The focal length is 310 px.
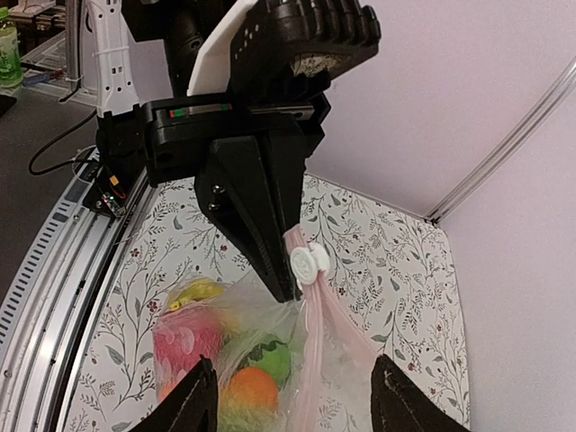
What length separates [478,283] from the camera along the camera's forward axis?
0.609 m

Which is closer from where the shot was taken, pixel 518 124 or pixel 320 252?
pixel 320 252

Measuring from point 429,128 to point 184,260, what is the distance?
576mm

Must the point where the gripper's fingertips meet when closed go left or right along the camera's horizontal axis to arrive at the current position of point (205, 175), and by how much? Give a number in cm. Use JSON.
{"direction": "left", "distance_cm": 4.2}

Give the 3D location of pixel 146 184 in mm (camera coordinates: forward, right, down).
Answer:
(518, -262, -53)

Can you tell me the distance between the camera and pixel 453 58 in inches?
19.35

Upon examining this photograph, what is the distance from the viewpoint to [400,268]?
63.1cm

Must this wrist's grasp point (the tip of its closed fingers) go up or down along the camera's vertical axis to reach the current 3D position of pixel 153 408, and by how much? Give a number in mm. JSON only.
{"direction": "down", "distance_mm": 204}

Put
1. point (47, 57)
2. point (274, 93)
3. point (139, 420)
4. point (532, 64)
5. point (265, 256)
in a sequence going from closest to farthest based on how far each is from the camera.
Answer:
point (274, 93), point (265, 256), point (139, 420), point (532, 64), point (47, 57)

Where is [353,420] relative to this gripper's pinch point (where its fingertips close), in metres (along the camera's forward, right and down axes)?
(0.307, 0.099, 0.274)

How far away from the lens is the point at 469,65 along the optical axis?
494 millimetres

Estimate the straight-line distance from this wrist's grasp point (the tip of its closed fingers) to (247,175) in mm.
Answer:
81

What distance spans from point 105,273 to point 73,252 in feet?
0.216

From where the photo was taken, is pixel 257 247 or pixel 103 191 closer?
pixel 257 247

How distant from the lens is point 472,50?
0.470 m

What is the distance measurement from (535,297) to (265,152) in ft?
1.996

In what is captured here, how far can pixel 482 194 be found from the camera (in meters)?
0.677

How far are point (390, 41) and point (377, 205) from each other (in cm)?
38.3

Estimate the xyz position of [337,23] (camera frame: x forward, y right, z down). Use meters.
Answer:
(0.068, 0.012, -0.049)

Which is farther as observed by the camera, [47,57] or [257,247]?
[47,57]

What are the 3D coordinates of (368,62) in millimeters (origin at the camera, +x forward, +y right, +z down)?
(530, 153, -292)

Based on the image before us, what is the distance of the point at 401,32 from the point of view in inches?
18.61

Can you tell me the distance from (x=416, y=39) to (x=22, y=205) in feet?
2.534

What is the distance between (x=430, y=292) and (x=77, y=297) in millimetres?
680

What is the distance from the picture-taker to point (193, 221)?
0.515 m

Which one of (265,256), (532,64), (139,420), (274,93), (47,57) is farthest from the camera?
(47,57)

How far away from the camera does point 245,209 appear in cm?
13.0
